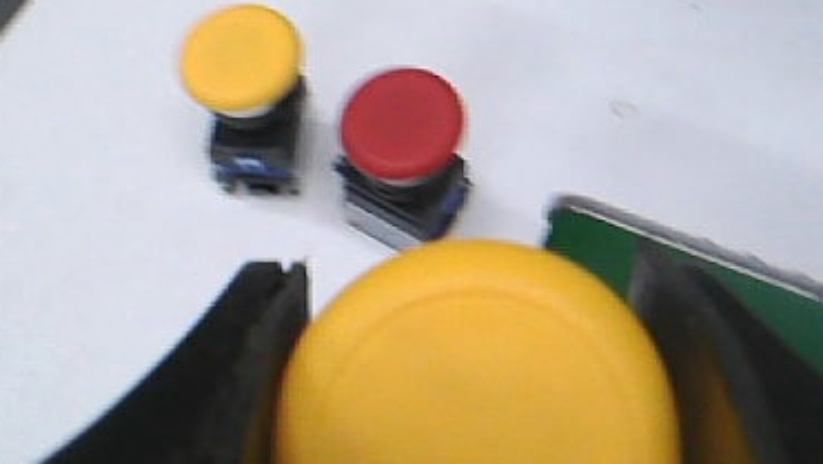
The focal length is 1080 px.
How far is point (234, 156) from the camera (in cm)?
36.5
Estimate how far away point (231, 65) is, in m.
0.336
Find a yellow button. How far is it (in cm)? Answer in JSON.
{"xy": [475, 460], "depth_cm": 9.7}
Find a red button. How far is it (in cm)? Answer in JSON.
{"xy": [402, 123], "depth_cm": 32.9}
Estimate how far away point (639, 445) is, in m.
0.098
